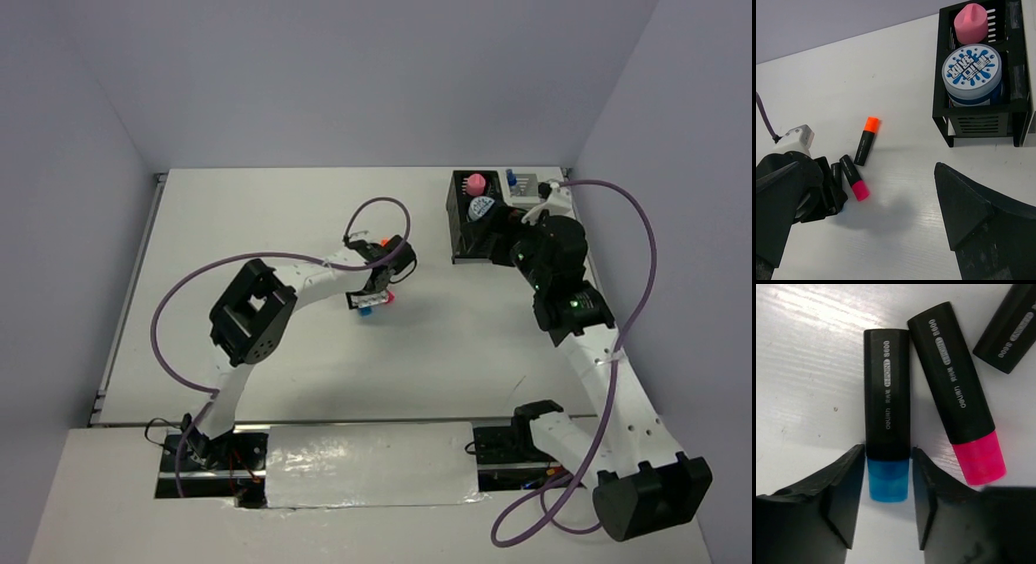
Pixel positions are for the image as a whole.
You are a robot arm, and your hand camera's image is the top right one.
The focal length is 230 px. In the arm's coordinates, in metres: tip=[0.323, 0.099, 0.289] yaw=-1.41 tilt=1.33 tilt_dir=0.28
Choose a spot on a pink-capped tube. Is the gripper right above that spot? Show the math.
Pink-capped tube: pixel (853, 173)
Where the gripper would land: (951, 213)
Error right in the picture ≈ -0.178 m
Error up in the picture ≈ 0.084 m
Picture right, in the arm's axes = (cos(yaw), sin(yaw)) = (cos(-1.41), sin(-1.41)) = (0.160, -0.987)
Picture up, in the arm's axes = (-sin(yaw), cos(yaw)) = (0.987, 0.160)
Move = error right × picture right + error up × picture up = -0.178 × (0.160, -0.987) + 0.084 × (0.987, 0.160) = (0.054, 0.189) m
Target = tip + move = (0.323, 0.099) + (0.054, 0.189) = (0.377, 0.288) m
Distance to move = √(0.054² + 0.189²) = 0.197 m
Lined up (within 0.02 m)? 0.197 ≥ 0.02, so no
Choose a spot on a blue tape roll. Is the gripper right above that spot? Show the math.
Blue tape roll: pixel (972, 66)
Where the gripper would land: (951, 213)
Error right in the picture ≈ 0.075 m
Error up in the picture ≈ 0.137 m
Picture right, in the arm's axes = (cos(yaw), sin(yaw)) = (cos(-1.41), sin(-1.41)) = (0.160, -0.987)
Picture up, in the arm's axes = (-sin(yaw), cos(yaw)) = (0.987, 0.160)
Move = error right × picture right + error up × picture up = 0.075 × (0.160, -0.987) + 0.137 × (0.987, 0.160) = (0.147, -0.052) m
Target = tip + move = (0.323, 0.099) + (0.147, -0.052) = (0.470, 0.047) m
Distance to move = √(0.147² + (-0.052)²) = 0.156 m
Lined up (within 0.02 m)? 0.156 ≥ 0.02, so no
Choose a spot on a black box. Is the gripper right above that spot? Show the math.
Black box: pixel (977, 125)
Where the gripper would land: (951, 213)
Error right in the picture ≈ 0.065 m
Error up in the picture ≈ 0.106 m
Picture right, in the arm's axes = (cos(yaw), sin(yaw)) = (cos(-1.41), sin(-1.41)) = (0.160, -0.987)
Picture up, in the arm's axes = (-sin(yaw), cos(yaw)) = (0.987, 0.160)
Move = error right × picture right + error up × picture up = 0.065 × (0.160, -0.987) + 0.106 × (0.987, 0.160) = (0.115, -0.047) m
Target = tip + move = (0.323, 0.099) + (0.115, -0.047) = (0.438, 0.052) m
Distance to move = √(0.115² + (-0.047)²) = 0.124 m
Lined up (within 0.02 m)? 0.124 ≥ 0.02, so no
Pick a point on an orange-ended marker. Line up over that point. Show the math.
Orange-ended marker: pixel (867, 140)
Where the gripper would land: (951, 213)
Error right in the picture ≈ -0.146 m
Error up in the picture ≈ 0.148 m
Picture right, in the arm's axes = (cos(yaw), sin(yaw)) = (cos(-1.41), sin(-1.41)) = (0.160, -0.987)
Picture up, in the arm's axes = (-sin(yaw), cos(yaw)) = (0.987, 0.160)
Move = error right × picture right + error up × picture up = -0.146 × (0.160, -0.987) + 0.148 × (0.987, 0.160) = (0.123, 0.168) m
Target = tip + move = (0.323, 0.099) + (0.123, 0.168) = (0.446, 0.267) m
Distance to move = √(0.123² + 0.168²) = 0.208 m
Lined up to begin with (within 0.02 m)? 0.208 ≥ 0.02, so no
